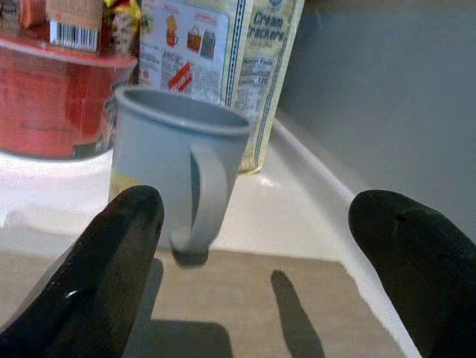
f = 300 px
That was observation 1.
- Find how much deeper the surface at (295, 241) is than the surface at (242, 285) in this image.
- 2.1 inches
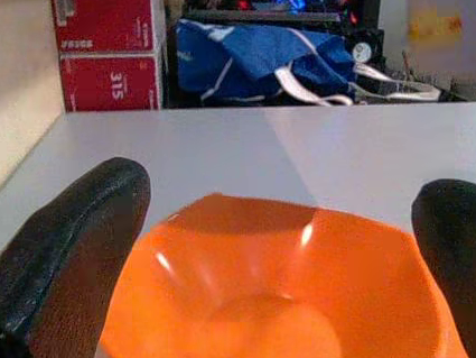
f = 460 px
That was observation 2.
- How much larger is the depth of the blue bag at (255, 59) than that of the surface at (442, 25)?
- 22.1 inches
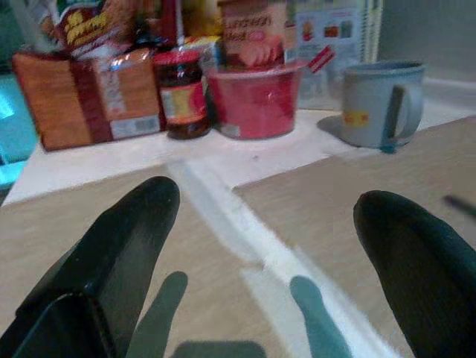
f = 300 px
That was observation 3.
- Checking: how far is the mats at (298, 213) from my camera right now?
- 9.2 inches
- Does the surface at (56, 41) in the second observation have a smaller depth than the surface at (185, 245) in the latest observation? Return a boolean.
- False
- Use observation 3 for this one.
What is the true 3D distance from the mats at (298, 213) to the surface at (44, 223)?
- 8.1 inches
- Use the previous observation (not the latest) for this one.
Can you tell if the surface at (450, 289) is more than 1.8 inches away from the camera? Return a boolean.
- True
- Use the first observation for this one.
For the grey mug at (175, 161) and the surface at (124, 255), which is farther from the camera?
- The grey mug at (175, 161)
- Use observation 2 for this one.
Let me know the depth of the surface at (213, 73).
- 33.1 inches
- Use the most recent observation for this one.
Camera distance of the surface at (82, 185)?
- 12.1 inches
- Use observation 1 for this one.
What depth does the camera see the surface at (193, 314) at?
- 5.5 inches
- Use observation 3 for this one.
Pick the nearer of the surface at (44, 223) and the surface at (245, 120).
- The surface at (44, 223)
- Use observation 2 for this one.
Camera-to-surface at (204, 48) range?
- 32.8 inches
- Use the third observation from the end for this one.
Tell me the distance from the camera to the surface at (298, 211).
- 10.3 inches
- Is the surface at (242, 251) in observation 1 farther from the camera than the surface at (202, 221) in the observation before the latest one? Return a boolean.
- False
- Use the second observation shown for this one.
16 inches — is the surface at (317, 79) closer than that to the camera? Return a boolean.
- False
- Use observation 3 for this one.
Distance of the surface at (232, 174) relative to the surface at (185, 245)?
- 4.3 inches
